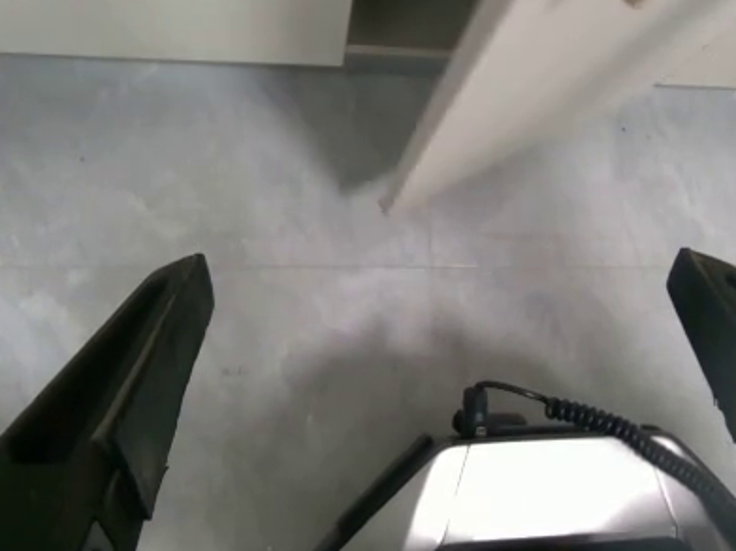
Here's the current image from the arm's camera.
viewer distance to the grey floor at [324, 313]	81 cm
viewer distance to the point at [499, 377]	82 cm
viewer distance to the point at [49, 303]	78 cm
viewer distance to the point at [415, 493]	57 cm
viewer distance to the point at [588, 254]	86 cm
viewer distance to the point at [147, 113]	82 cm
